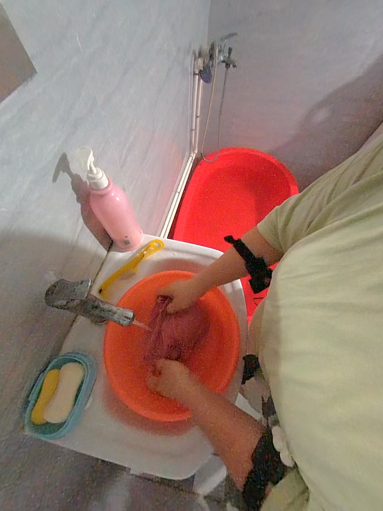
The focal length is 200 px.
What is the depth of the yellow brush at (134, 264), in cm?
52.7
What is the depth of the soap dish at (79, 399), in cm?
37.1
